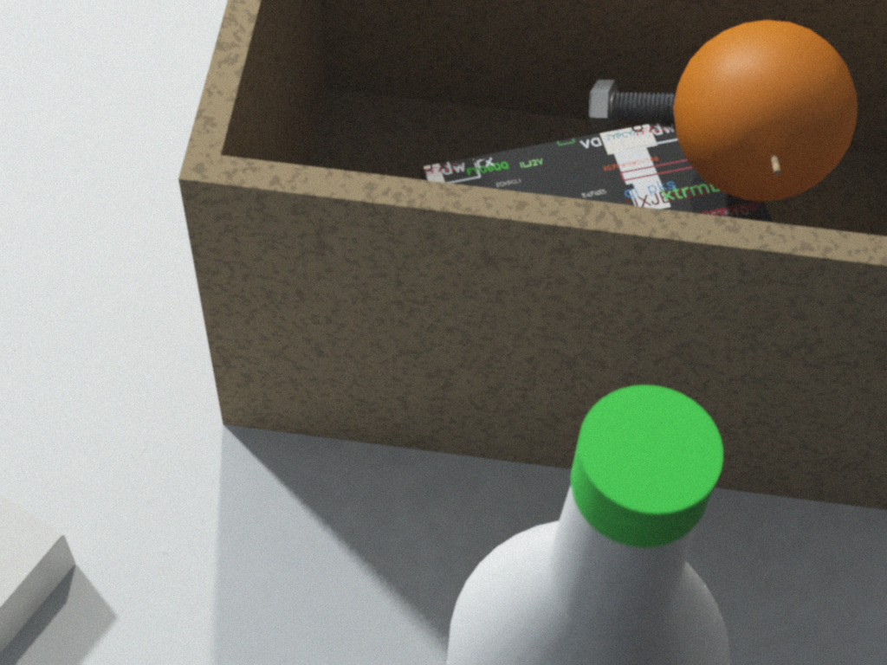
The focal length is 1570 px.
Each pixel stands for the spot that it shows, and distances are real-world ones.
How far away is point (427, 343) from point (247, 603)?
0.131 meters

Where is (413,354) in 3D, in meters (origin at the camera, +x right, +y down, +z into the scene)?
(-0.011, 0.008, 0.598)

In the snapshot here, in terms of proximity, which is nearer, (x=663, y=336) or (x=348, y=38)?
(x=663, y=336)

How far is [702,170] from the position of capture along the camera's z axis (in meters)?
0.605

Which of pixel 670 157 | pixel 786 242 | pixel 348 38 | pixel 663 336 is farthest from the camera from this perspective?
pixel 348 38

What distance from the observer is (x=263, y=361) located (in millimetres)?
617

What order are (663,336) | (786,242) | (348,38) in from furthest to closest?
(348,38) > (663,336) > (786,242)

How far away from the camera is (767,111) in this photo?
1.895ft

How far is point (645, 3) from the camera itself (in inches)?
27.07

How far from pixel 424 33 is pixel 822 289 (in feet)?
0.874

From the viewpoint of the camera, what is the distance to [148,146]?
745 millimetres

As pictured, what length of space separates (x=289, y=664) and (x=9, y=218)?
0.253 metres

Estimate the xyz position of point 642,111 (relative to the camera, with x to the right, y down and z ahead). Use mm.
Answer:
(83, -93, 657)

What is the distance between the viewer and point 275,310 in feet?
1.917

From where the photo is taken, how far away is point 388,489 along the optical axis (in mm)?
653

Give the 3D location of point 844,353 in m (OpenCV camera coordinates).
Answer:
(0.143, 0.008, 0.560)

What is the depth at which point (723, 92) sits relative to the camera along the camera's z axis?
22.94 inches

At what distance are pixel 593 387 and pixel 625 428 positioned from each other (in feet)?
0.901

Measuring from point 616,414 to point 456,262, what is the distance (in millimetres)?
220

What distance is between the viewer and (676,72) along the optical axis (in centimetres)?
72.2

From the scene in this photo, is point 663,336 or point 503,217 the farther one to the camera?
point 663,336
